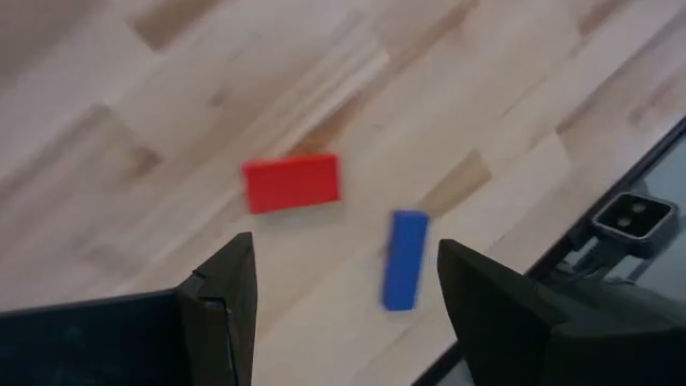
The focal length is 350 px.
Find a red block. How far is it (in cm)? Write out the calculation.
Position in the image: (289, 182)
Edge pixels: (245, 188), (337, 178)
Size in pixels = √((337 - 245)² + (188 - 178)²) = 93 px
Physical size ≈ 5.9 cm
Distance = focal length · physical size / size in pixels = 350 · 5.9 / 93 = 22.2 cm
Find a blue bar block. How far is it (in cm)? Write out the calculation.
Position in the image: (411, 220)
Edge pixels: (397, 310), (411, 211)
Size in pixels = √((411 - 397)² + (310 - 211)²) = 100 px
Physical size ≈ 8.0 cm
Distance = focal length · physical size / size in pixels = 350 · 8.0 / 100 = 28.0 cm
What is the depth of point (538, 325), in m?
0.061
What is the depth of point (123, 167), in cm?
20.2
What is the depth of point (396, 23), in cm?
23.1
